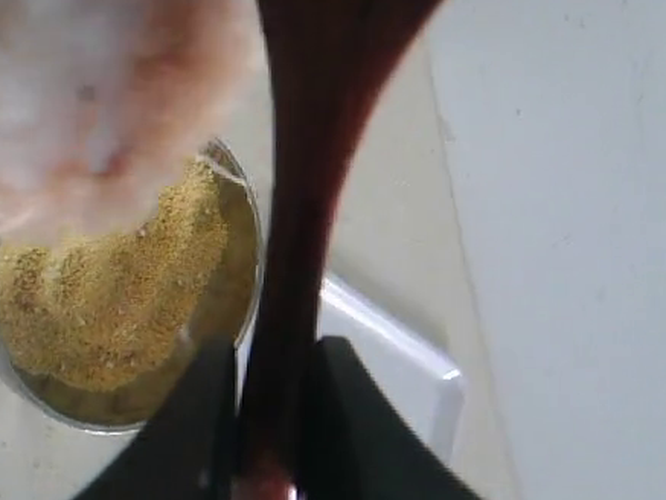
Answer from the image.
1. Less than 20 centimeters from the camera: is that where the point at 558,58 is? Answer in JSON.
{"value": false}
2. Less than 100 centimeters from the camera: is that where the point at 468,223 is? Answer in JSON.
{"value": true}
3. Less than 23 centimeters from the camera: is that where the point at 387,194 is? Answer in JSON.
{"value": false}
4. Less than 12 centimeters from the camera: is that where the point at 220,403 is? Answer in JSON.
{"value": true}
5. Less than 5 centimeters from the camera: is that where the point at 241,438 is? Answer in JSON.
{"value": false}
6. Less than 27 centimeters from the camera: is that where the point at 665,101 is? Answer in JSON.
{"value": false}
